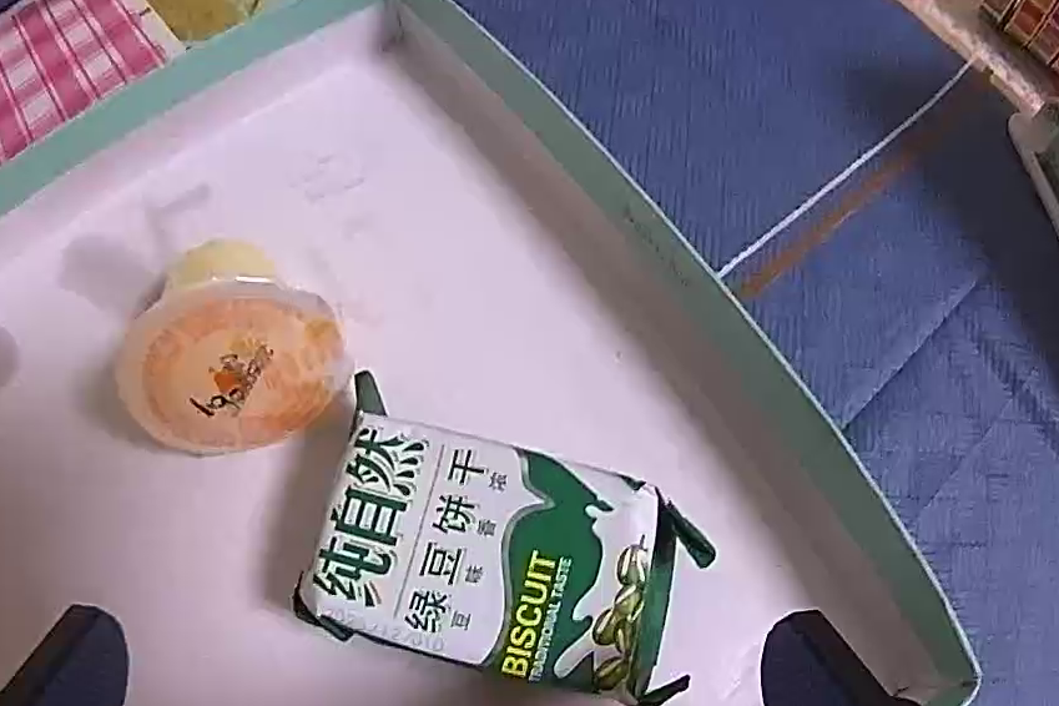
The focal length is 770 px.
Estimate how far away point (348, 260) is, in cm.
18.8
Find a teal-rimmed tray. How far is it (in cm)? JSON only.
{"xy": [687, 271], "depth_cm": 15.1}
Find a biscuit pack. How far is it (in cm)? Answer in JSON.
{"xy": [507, 570], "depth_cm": 13.1}
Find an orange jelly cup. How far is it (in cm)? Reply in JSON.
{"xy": [232, 364], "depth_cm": 15.0}
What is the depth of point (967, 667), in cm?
11.2
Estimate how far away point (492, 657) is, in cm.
12.6
